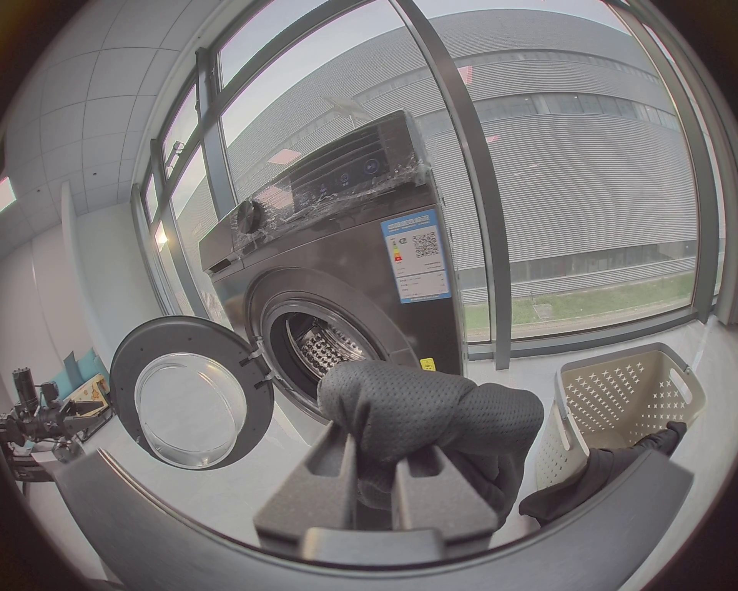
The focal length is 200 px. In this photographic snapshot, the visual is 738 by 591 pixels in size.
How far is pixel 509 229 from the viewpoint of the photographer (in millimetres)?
696

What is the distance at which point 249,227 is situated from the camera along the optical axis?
30.0 centimetres

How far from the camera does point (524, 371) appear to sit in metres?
0.72

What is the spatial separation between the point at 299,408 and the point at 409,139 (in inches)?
26.18

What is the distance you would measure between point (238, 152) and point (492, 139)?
60.27 inches

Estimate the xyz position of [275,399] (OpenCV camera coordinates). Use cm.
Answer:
(-31.0, 34.6, 57.9)

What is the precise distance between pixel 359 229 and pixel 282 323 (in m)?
0.35

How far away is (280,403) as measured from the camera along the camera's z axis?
57.9 centimetres

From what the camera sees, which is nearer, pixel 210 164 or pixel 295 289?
pixel 295 289

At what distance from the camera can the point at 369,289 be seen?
0.915 ft

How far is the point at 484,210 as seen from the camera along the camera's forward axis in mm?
591

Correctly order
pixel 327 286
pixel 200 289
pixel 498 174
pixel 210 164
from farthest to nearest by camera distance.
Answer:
pixel 200 289 → pixel 210 164 → pixel 498 174 → pixel 327 286

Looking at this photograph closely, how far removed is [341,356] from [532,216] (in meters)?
0.91

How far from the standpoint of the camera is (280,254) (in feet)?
1.04

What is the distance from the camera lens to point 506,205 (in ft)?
2.18

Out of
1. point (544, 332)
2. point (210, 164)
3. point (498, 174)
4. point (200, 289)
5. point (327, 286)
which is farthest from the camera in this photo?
point (200, 289)

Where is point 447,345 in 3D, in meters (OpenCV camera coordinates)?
(0.110, 0.072, 0.267)

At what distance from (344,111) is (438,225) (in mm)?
957

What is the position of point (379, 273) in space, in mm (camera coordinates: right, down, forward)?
(13, -28, 263)

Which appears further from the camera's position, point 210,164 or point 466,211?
point 210,164

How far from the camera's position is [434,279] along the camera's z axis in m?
0.24

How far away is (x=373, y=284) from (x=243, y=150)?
4.962 feet

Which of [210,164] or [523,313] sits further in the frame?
[210,164]
